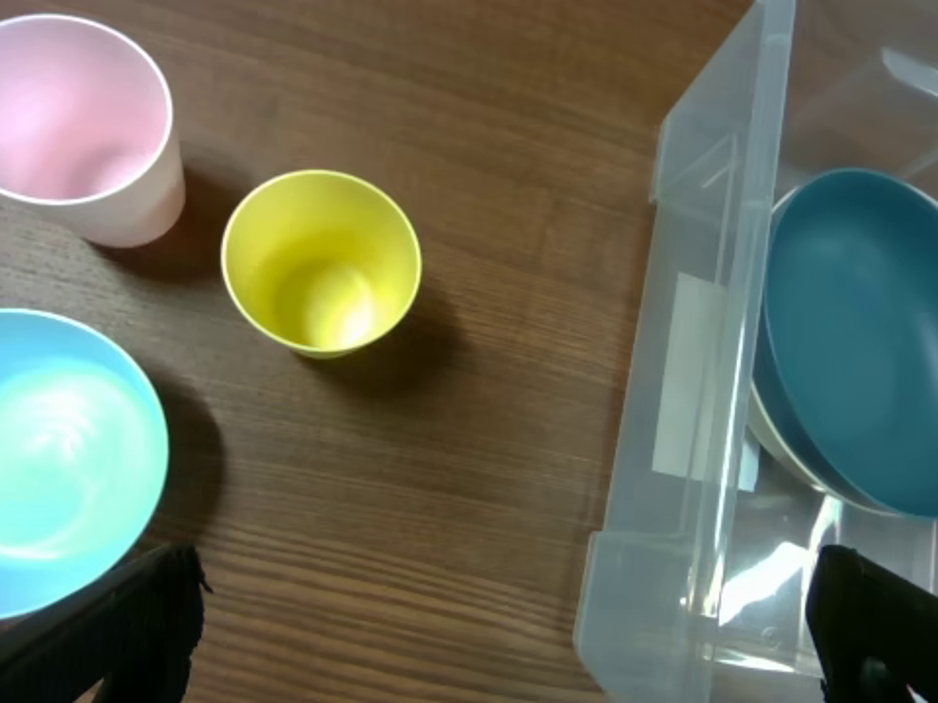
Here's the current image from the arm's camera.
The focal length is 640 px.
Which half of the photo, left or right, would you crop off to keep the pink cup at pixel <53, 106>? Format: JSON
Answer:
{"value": "right"}
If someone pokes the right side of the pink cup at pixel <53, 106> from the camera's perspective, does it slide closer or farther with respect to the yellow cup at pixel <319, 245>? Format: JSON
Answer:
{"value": "farther"}
